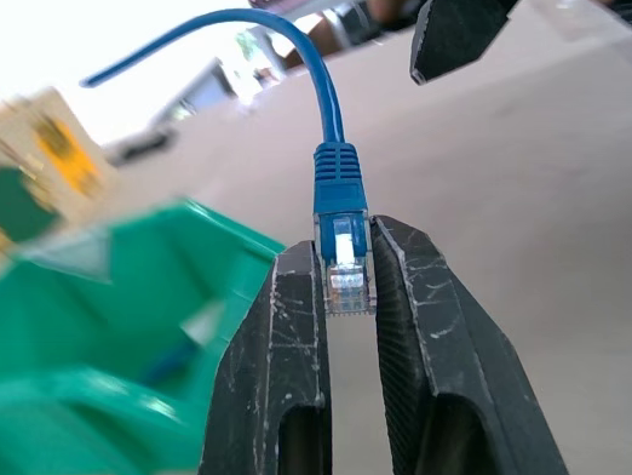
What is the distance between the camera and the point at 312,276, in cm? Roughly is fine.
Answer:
I'd estimate 8 centimetres.
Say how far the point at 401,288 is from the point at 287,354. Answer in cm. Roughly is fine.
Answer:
It's about 2 centimetres.
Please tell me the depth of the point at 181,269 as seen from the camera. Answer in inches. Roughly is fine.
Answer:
I'd estimate 11 inches.
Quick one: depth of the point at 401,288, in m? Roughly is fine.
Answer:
About 0.07 metres.
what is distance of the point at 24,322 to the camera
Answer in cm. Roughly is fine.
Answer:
Roughly 27 centimetres.
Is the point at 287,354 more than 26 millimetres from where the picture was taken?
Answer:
yes
